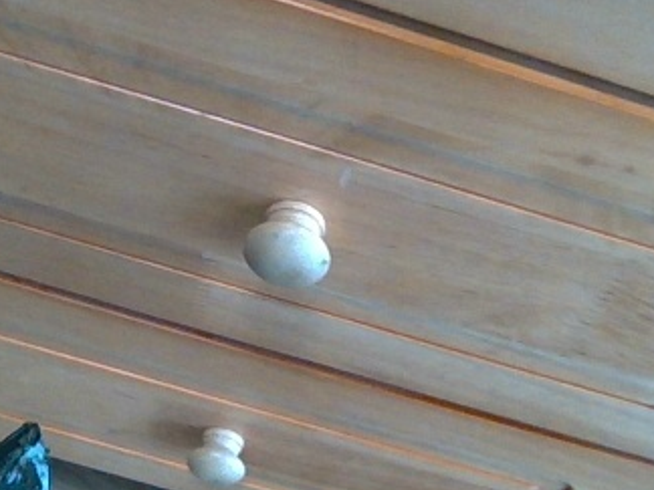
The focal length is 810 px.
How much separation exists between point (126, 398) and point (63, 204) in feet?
0.390

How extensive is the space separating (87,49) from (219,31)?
3.7cm

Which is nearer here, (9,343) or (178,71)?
(178,71)

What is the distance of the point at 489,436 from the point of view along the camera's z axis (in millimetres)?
315

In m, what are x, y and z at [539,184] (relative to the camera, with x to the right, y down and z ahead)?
(0.056, -0.016, 0.216)

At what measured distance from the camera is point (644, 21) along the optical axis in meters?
0.177

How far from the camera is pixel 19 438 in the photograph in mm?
90

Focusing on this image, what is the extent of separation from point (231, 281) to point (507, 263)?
91 mm

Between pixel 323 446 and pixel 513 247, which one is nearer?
pixel 513 247

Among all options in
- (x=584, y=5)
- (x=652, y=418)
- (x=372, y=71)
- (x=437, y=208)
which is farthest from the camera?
(x=652, y=418)

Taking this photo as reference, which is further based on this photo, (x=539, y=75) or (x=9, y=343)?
(x=9, y=343)

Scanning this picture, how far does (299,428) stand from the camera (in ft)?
1.101

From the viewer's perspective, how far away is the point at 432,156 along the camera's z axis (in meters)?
0.214

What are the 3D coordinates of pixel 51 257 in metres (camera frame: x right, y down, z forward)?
(-0.096, 0.004, 0.276)

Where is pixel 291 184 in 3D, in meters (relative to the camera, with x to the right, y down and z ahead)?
(-0.010, -0.017, 0.230)

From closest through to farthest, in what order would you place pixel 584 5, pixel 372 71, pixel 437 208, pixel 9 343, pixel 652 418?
pixel 584 5 < pixel 372 71 < pixel 437 208 < pixel 652 418 < pixel 9 343

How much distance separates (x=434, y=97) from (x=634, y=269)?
82 millimetres

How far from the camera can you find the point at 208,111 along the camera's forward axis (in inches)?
8.51

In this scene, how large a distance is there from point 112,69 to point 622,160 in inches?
5.27

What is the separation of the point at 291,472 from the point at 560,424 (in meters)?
0.129

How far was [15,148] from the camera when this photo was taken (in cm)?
23.8

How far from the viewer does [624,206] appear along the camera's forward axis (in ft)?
0.712

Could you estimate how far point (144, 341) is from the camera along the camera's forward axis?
30.7 cm
